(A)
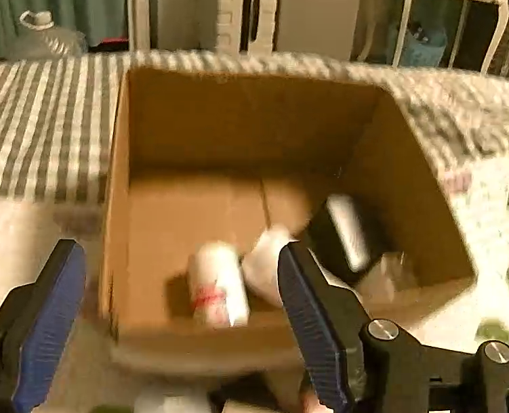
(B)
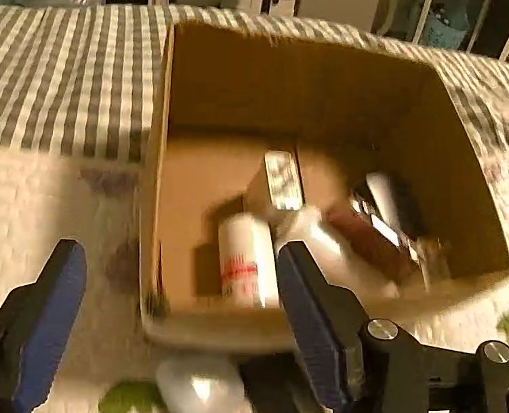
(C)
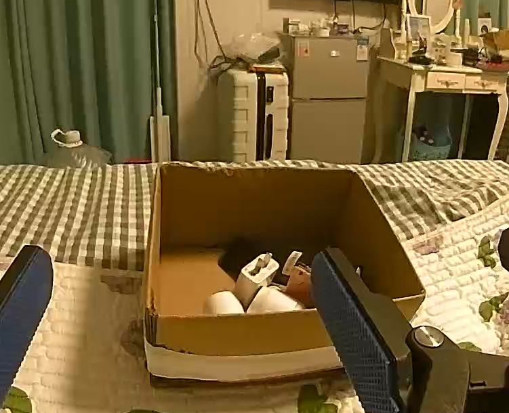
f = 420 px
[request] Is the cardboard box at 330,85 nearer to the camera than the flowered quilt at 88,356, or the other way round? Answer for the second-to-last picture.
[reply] the flowered quilt
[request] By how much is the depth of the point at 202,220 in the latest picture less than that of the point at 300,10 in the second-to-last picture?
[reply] 127.1 cm
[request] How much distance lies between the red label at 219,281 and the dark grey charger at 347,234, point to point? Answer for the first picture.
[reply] roughly 10.8 cm
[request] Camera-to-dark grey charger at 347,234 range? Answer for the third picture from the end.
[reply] roughly 32.1 cm
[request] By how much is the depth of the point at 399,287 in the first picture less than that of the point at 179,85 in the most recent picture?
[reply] 190.2 cm
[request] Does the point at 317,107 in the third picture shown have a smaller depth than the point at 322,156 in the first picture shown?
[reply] no
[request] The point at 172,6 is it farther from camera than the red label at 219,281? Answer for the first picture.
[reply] yes
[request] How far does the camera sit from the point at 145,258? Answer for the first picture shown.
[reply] roughly 31.3 cm
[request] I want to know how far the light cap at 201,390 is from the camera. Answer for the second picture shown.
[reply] roughly 23.3 cm
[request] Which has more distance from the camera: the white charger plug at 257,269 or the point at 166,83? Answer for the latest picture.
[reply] the point at 166,83
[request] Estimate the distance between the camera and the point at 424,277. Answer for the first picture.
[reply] roughly 28.2 cm
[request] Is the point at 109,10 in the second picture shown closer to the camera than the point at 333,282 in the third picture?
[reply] no
